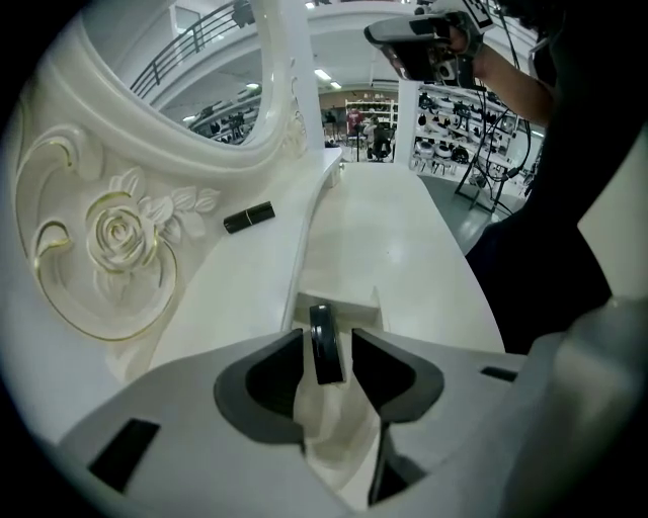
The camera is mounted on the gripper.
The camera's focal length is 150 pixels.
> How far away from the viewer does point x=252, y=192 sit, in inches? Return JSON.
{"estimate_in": 9.8}
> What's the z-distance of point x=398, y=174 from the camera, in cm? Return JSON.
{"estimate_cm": 51.4}
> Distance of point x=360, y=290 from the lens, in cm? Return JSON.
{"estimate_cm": 22.0}
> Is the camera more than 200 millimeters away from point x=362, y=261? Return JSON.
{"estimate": true}
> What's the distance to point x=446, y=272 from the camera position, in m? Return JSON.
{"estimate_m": 0.222}
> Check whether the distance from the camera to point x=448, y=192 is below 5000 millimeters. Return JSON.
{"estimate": true}
